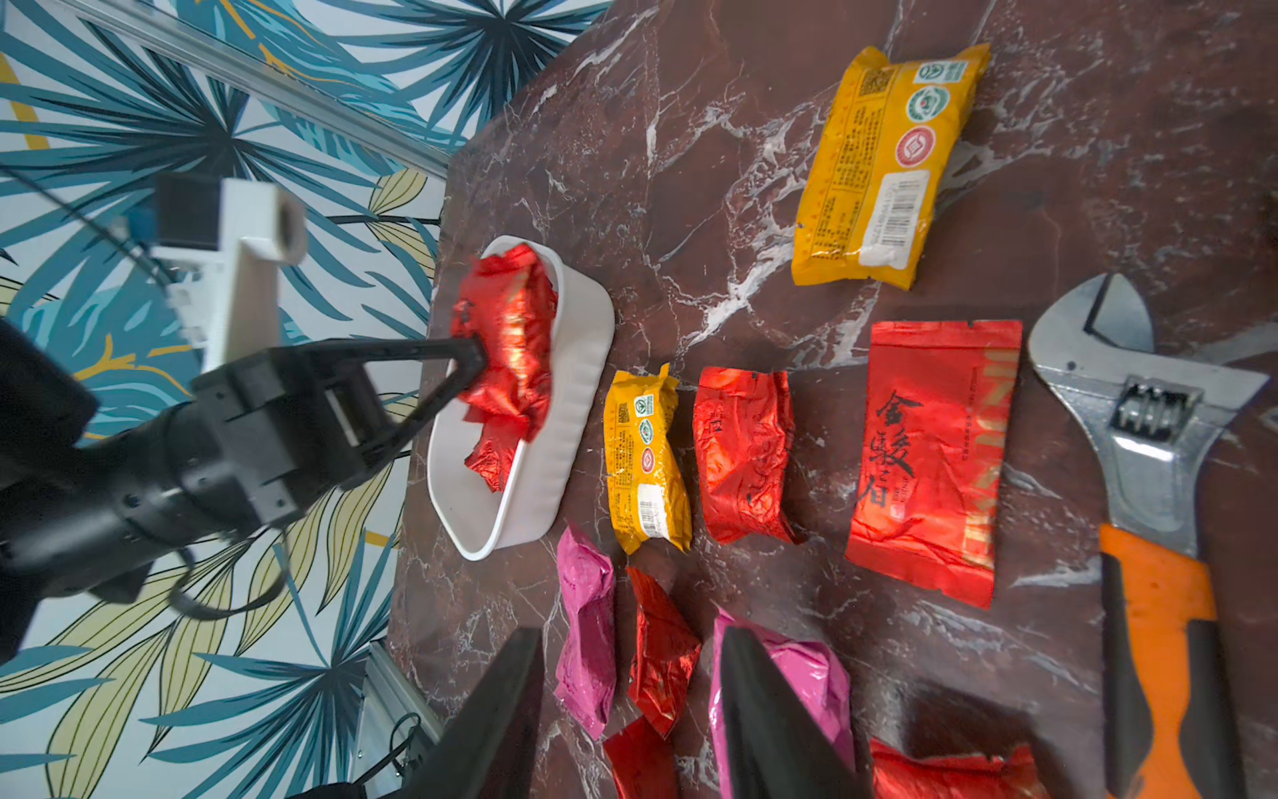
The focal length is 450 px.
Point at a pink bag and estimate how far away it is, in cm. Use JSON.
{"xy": [588, 658], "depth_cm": 29.3}
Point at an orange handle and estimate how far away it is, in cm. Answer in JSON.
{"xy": [1160, 694], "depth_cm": 14.0}
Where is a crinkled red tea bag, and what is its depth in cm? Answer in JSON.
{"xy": [667, 647], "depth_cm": 25.1}
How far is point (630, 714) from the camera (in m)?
0.311
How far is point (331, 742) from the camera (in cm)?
66.7
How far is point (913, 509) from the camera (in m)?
0.195
